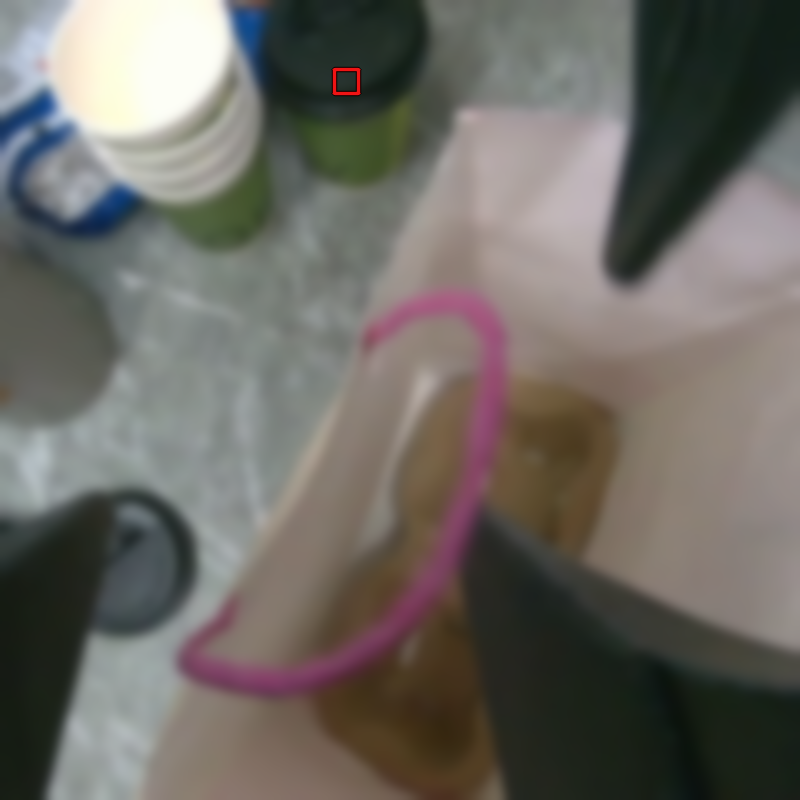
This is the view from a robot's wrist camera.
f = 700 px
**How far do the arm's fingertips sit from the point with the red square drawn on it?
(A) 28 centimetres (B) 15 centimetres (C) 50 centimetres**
A

